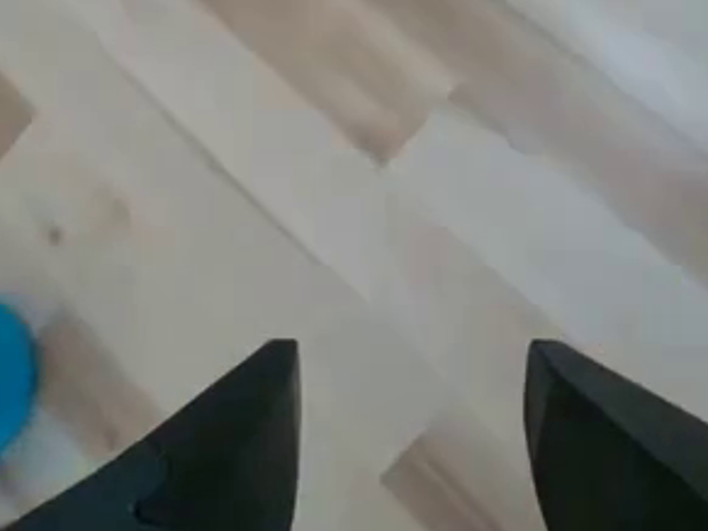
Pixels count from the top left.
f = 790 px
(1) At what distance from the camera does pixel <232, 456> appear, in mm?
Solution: about 71mm
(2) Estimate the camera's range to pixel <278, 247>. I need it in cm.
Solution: about 32cm
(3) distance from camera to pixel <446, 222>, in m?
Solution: about 0.30m
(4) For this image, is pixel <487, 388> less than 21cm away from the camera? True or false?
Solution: false
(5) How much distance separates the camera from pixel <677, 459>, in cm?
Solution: about 7cm
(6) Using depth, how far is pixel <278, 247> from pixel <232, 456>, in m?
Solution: about 0.25m
